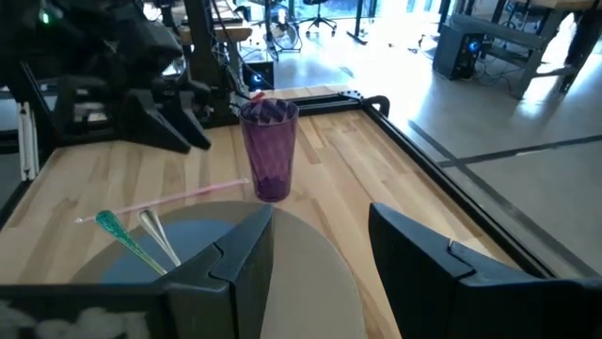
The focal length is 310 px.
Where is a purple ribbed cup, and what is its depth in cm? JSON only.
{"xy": [268, 114], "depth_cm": 49.0}
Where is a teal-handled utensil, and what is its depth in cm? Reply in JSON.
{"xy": [107, 220], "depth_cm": 35.9}
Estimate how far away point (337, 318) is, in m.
0.362
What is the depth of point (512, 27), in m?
2.829
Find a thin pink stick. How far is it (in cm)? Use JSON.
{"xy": [213, 187], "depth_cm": 55.5}
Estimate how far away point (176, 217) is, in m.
0.494
